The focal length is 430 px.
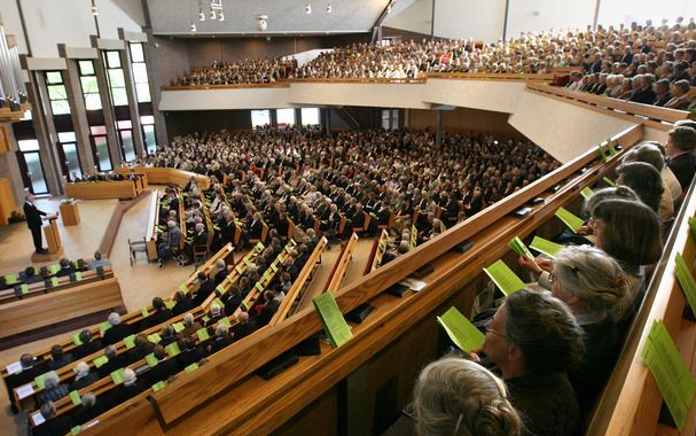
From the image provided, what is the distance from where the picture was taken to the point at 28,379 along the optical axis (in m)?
4.66

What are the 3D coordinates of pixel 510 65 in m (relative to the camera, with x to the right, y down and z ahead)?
(4.02, -3.76, 11.02)

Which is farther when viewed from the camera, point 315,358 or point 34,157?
point 34,157

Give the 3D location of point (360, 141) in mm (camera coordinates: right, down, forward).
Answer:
(439, -2748, 15745)

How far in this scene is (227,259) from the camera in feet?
26.0

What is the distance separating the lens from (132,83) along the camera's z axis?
17.4 meters

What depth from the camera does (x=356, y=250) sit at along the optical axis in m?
8.43

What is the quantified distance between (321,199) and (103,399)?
6351 millimetres

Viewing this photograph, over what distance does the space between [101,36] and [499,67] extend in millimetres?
13594

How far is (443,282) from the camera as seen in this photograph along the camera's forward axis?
6.48 feet

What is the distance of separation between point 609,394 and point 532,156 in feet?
34.7

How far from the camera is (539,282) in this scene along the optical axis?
6.90ft

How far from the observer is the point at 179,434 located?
3.84 ft

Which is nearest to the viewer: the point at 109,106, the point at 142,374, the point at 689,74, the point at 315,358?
the point at 315,358

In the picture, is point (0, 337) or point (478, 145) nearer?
point (0, 337)

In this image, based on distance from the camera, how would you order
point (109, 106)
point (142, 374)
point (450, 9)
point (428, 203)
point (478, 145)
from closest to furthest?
point (142, 374) < point (428, 203) < point (478, 145) < point (109, 106) < point (450, 9)

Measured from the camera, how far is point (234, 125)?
22.6 meters

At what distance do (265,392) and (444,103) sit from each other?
1235 centimetres

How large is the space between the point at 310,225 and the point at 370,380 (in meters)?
7.44

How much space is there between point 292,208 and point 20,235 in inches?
245

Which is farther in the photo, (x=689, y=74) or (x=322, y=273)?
(x=322, y=273)

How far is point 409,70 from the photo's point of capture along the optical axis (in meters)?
14.5

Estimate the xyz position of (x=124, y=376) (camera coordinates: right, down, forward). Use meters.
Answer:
(-2.25, 1.60, 4.23)
